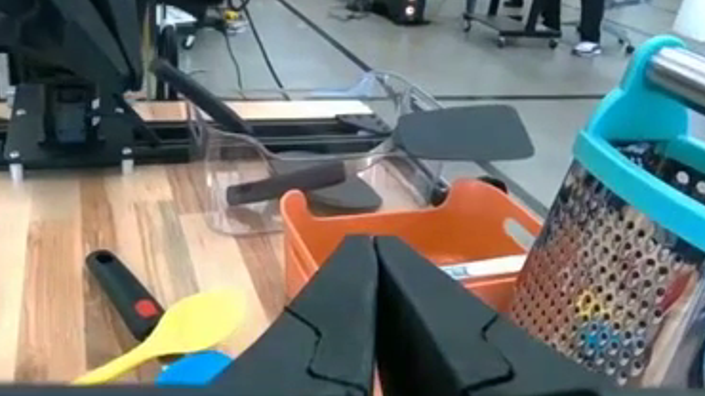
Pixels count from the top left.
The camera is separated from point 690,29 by five hundred twenty-nine centimetres.
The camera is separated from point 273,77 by three hundred thirty-four centimetres.
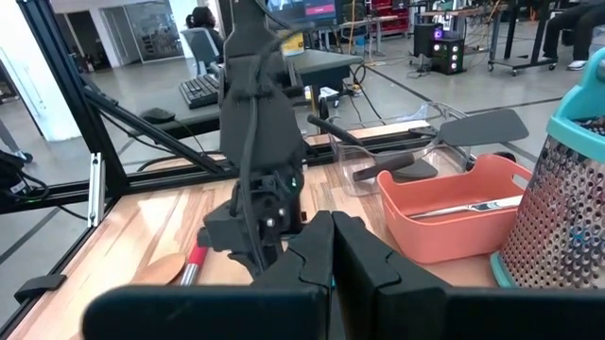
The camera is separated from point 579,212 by twenty-five centimetres.
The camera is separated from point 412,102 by three hundred forty-four centimetres.
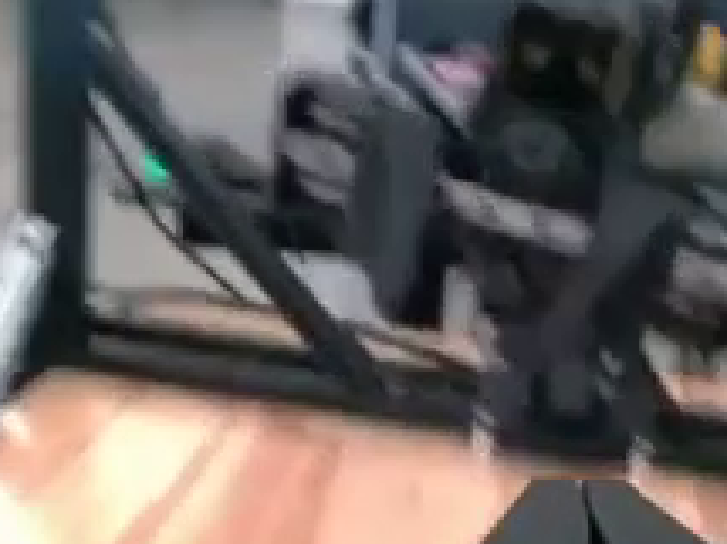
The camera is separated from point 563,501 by nine centimetres.
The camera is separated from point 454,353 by eighty-seven centimetres.
